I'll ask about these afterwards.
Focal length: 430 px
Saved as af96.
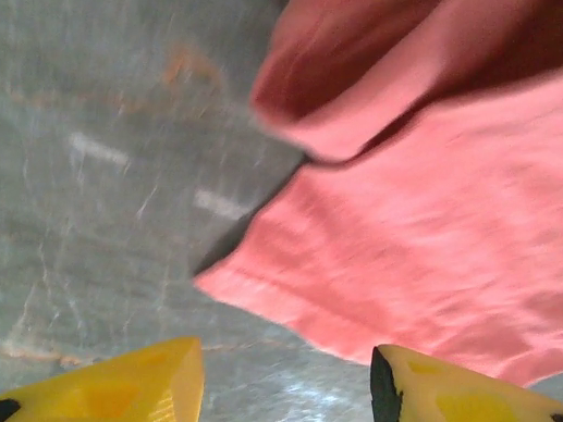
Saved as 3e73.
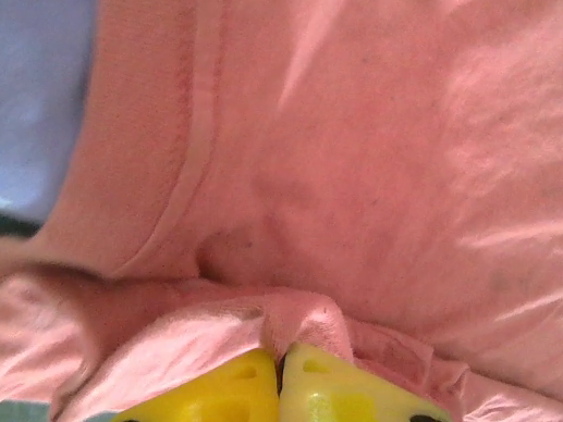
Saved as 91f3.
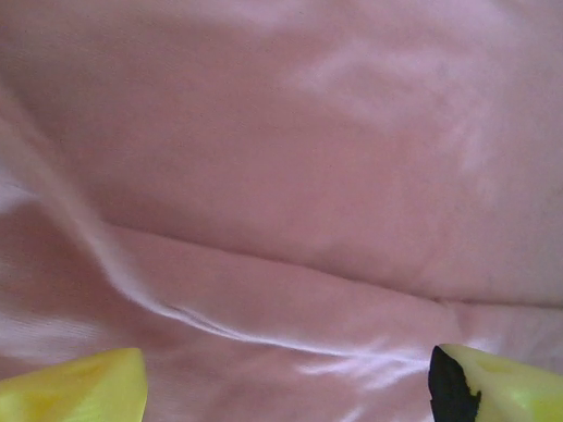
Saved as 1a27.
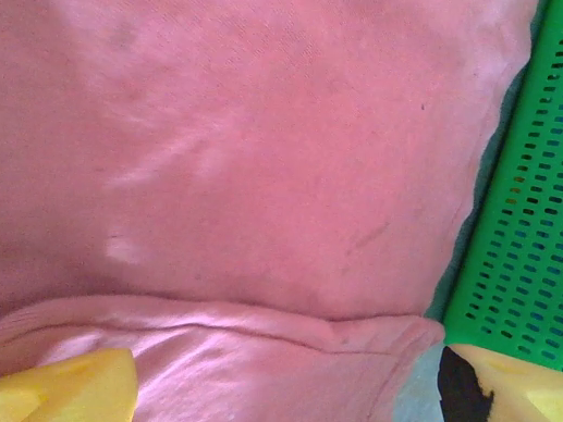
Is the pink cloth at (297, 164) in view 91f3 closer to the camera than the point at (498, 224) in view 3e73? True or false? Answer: true
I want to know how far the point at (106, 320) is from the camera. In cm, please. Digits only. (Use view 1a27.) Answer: 10
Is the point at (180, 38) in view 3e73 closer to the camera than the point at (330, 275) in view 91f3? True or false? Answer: true
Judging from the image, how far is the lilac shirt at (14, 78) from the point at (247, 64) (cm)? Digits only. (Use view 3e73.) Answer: 9
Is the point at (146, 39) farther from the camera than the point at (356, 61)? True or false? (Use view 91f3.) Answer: false
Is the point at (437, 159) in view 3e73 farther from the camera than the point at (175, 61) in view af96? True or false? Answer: true
